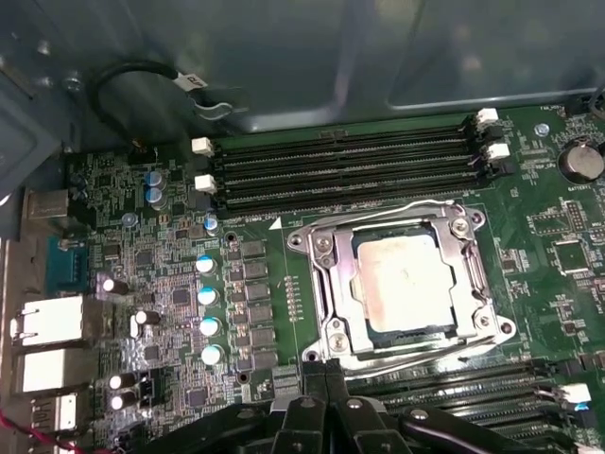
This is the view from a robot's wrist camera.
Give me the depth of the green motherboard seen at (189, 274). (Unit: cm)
roughly 18.1 cm
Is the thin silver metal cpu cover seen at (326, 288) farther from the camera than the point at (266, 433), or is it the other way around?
the thin silver metal cpu cover seen at (326, 288)
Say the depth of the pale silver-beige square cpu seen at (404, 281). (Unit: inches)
roughly 6.9 in
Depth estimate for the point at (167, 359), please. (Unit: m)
roughly 0.171 m
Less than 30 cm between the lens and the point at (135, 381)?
yep
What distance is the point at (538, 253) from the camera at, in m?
roughly 0.190 m
